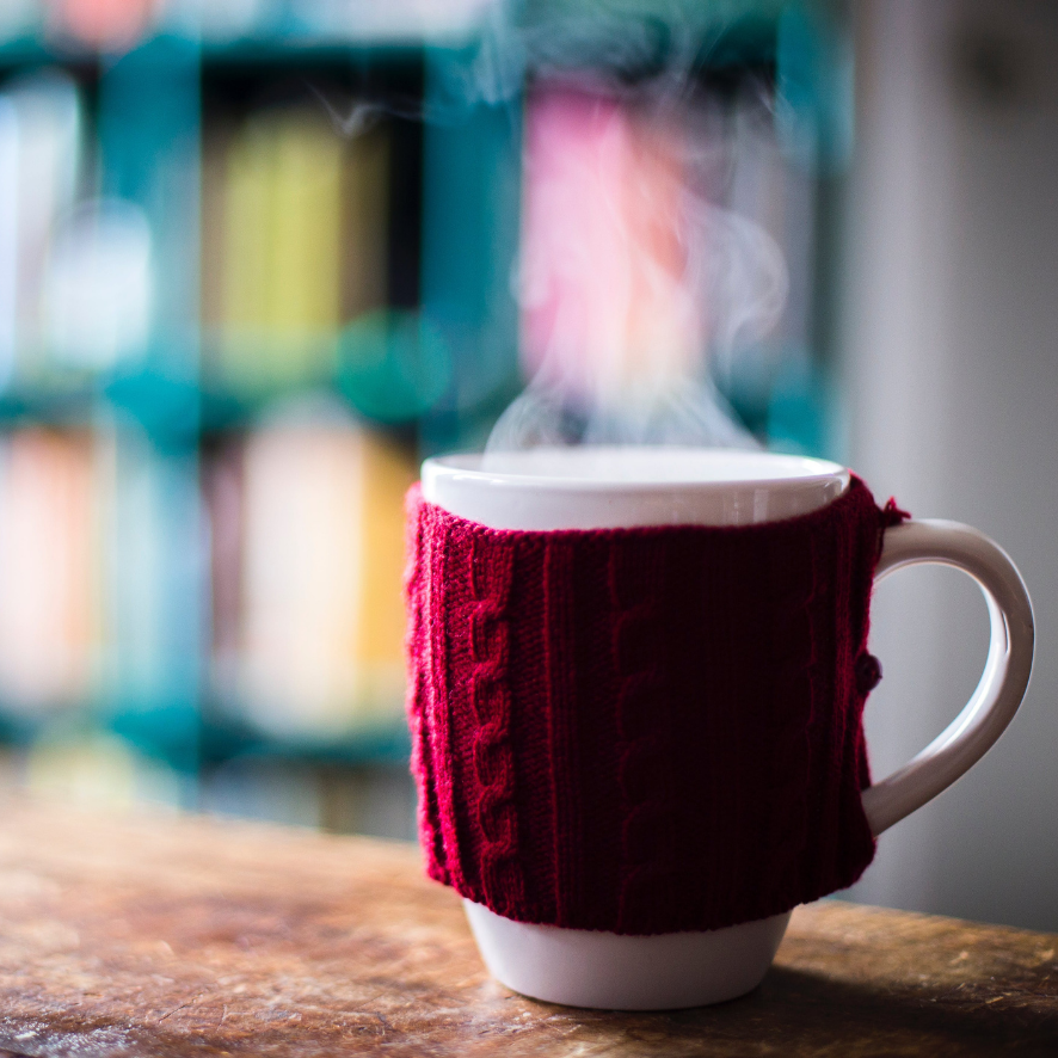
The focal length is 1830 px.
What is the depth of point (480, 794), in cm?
36.4
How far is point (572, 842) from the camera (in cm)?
35.6
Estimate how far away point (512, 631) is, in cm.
35.2
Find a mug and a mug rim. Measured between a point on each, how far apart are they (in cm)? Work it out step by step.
Mug: pixel (713, 504), depth ~ 34.8 cm
Mug rim: pixel (632, 485), depth ~ 34.6 cm
Difference across the image ~ 1.6 cm
Depth difference = 34.8 - 34.6 = 0.2 cm
Total distance = sqrt(difference across the image**2 + depth difference**2) = sqrt(1.6**2 + 0.2**2) = 1.6 cm
